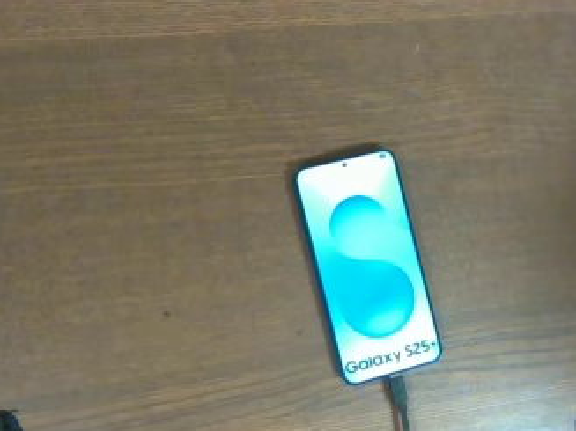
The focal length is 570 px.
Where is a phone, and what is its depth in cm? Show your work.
Location: (349, 189)
Opposite edges: (342, 159), (394, 372)
Size in the image = √((394 − 342)² + (372 − 159)²) = 219 px
Physical size ≈ 15.7 cm
Distance from the camera = focal length × physical size ÷ size in the image = 570 × 15.7 ÷ 219 = 40.9 cm
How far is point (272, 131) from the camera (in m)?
0.407
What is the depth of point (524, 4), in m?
0.443
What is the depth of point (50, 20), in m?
0.384
